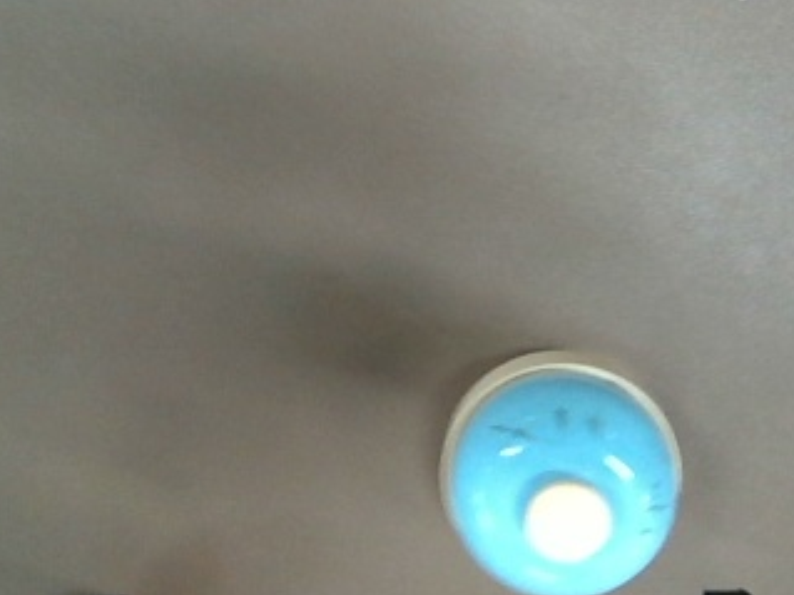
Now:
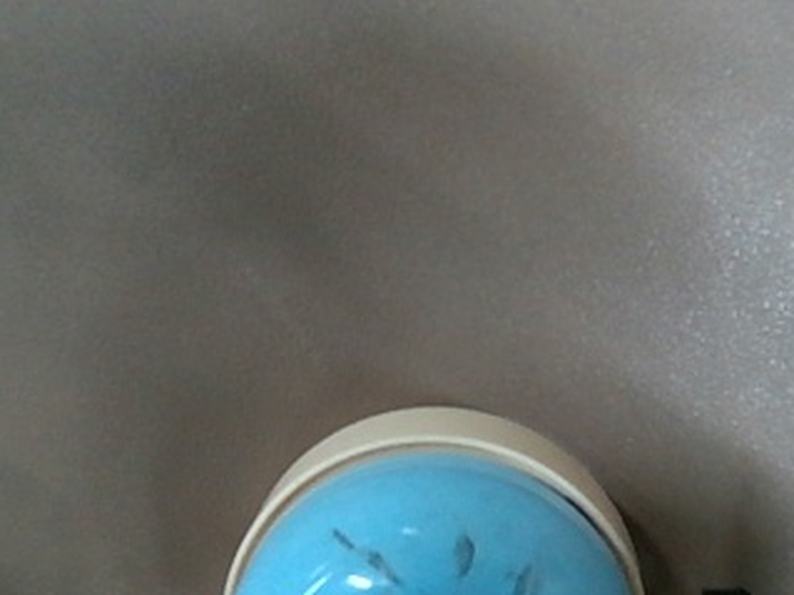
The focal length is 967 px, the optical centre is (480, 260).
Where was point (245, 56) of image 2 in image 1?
[370, 199]
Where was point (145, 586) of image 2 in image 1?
[397, 497]
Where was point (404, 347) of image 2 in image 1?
[499, 327]
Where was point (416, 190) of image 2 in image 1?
[481, 242]
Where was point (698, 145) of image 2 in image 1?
[624, 175]
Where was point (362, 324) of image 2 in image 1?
[473, 322]
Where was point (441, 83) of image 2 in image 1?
[478, 183]
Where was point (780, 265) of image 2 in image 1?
[687, 225]
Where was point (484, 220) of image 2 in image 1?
[522, 248]
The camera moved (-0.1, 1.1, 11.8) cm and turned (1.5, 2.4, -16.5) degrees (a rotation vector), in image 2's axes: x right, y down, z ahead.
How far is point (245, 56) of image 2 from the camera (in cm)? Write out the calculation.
Match in image 1: (370, 199)
Lens distortion: small
Corrected for the turn = (370, 199) rotated by (-1.5, -2.4, 16.5) degrees = (348, 189)
Shift in y = 189 - 56 = 133 px
Pixels from centre = 189 - 260 = -71 px
Depth = (focal length * move down - pixels from centre * move ahead) / shift = (967 * 1.1 - (-71) * 11.8) / 133 = (1063.7 - (-837.8)) / 133 = 1901.5 / 133 = 14.3 cm
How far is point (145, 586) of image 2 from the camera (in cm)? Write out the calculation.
Match in image 1: (397, 497)
Lens distortion: small
Corrected for the turn = (397, 497) rotated by (-1.5, -2.4, 16.5) degrees = (287, 485)
Shift in x = 287 - 145 = 142 px
Pixels from centre = 287 - 480 = -193 px
Depth = (focal length * move right - pixels from centre * move ahead) / shift = (967 * (-0.1) - (-193) * 11.8) / 142 = (-96.7 - (-2277.4)) / 142 = 2180.7 / 142 = 15.4 cm
